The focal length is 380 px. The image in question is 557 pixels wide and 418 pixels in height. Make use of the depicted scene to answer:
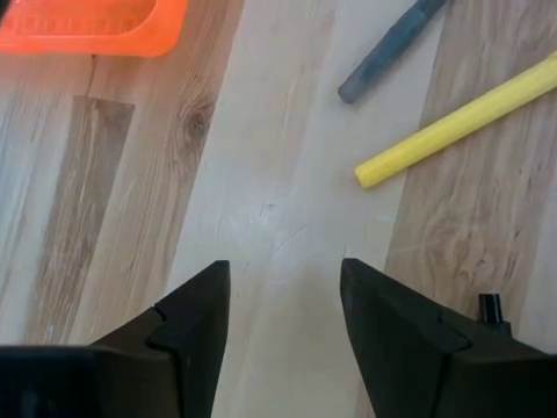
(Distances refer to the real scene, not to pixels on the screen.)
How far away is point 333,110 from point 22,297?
182 mm

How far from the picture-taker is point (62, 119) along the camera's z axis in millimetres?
196

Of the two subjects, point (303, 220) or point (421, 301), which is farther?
point (303, 220)

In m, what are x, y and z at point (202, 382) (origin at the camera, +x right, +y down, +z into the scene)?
(-0.015, 0.034, 0.073)

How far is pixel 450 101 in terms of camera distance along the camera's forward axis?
15.0 cm

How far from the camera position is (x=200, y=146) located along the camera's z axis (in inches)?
6.83

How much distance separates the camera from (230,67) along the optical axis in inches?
6.89

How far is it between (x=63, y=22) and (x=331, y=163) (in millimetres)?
170

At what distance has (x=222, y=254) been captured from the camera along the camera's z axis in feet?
0.54

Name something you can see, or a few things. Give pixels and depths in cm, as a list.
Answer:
- yellow pen (483,110): 14.0 cm

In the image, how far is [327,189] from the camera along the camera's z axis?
15.7cm

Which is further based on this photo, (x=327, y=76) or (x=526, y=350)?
(x=327, y=76)

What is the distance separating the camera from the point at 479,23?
0.15 metres

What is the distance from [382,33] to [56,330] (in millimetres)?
205

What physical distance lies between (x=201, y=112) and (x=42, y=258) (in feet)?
0.37

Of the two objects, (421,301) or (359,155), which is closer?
(421,301)

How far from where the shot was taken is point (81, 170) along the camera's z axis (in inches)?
7.40

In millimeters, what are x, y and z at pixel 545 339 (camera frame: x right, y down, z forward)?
(91, 44, 133)
